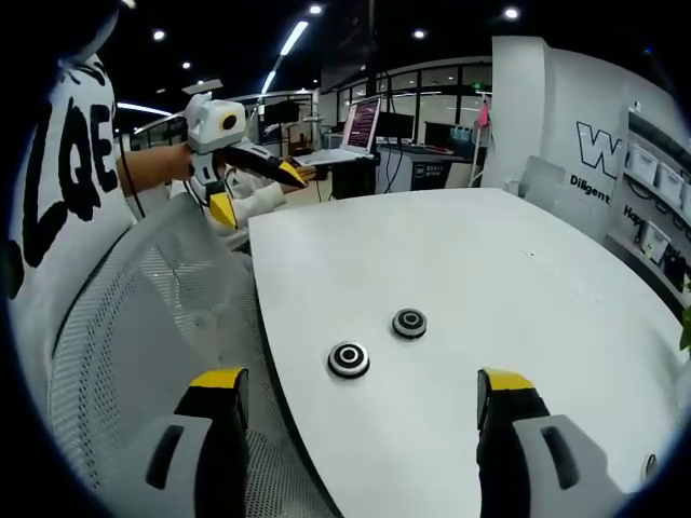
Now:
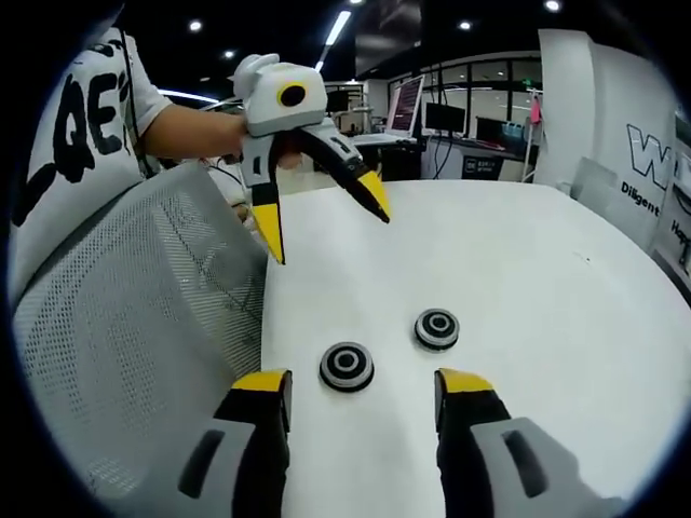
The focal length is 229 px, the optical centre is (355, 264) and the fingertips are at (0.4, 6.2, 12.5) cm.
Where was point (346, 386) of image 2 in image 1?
[351, 374]
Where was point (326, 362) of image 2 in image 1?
[333, 356]
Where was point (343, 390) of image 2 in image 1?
[348, 377]
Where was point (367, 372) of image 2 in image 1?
[365, 362]
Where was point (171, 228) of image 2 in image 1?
[177, 261]
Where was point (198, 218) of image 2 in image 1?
[194, 249]
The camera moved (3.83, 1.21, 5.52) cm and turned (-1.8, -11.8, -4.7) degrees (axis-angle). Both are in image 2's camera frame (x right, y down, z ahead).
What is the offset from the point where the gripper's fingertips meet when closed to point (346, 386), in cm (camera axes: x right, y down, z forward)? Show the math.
Match in image 1: (351, 374)
Lens distortion: small
Corrected for the turn = (351, 374) rotated by (1.8, 11.8, 4.7) degrees = (390, 368)
Parallax in x = 390 − 346 = 44 px
Pixels from centre = 390 − 355 = 35 px
Depth = (focal length × move right − pixels from centre × move ahead) ÷ parallax = (229 × 3.83 − 35 × 5.52) ÷ 44 = (877.07 − 193.2) ÷ 44 = 683.87 ÷ 44 = 15.5 cm
Right of the camera ≈ -0.7 cm
Down from the camera ≈ 9.2 cm
From the fingertips = (right, down, depth) − fingertips = (-0.7, 9.2, 15.5) − (0.4, 6.2, 12.5) = (-1.1, 3.0, 3.0) cm
If I closed now, would that point be between the fingertips? no
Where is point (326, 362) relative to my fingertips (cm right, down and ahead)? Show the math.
Match in image 1: (333, 356)
Lens distortion: small
Corrected for the turn = (333, 356) rotated by (1.8, 11.8, 4.7) degrees = (373, 347)
Parallax in x = 373 − 326 = 47 px
Pixels from centre = 373 − 355 = 18 px
Depth = (focal length × move right − pixels from centre × move ahead) ÷ parallax = (229 × 3.83 − 18 × 5.52) ÷ 47 = (877.07 − 99.36) ÷ 47 = 777.71 ÷ 47 = 16.5 cm
Right of the camera ≈ -2.2 cm
Down from the camera ≈ 7.6 cm
From the fingertips = (right, down, depth) − fingertips = (-2.2, 7.6, 16.5) − (0.4, 6.2, 12.5) = (-2.6, 1.4, 4.0) cm
If I closed now, would that point be between the fingertips? no
